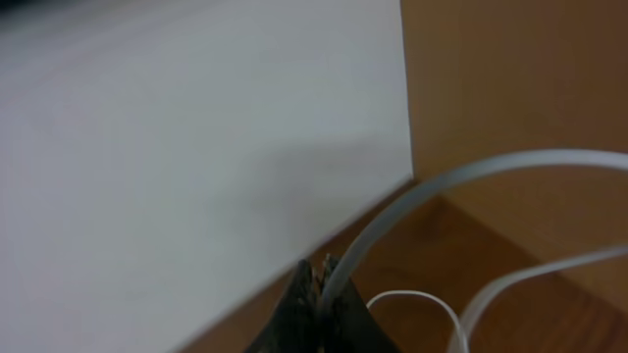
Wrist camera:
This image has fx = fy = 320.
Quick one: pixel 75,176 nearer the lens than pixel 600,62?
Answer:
No.
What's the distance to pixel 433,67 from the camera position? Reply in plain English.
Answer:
That's 13.9 inches.
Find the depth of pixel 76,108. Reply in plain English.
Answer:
It's 9.3 inches away.
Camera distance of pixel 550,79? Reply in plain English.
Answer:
Depth: 10.0 inches.
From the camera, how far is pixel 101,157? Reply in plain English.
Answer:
About 10.3 inches from the camera.
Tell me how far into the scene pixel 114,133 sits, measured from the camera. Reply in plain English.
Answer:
Somewhere near 10.2 inches.
